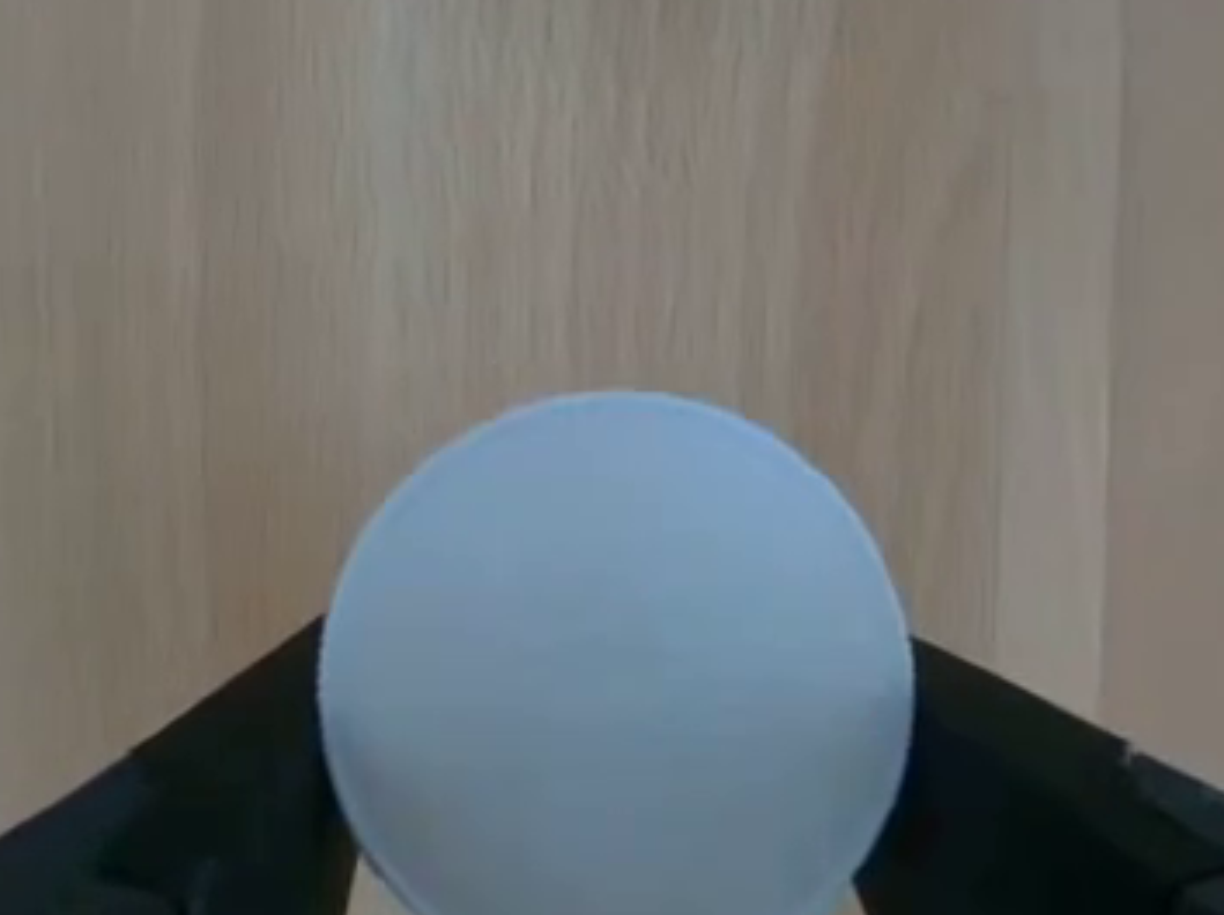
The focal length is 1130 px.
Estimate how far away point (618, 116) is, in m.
0.152
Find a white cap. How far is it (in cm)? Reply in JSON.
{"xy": [615, 656], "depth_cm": 8.7}
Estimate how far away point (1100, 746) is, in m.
0.078
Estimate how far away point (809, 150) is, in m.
0.153
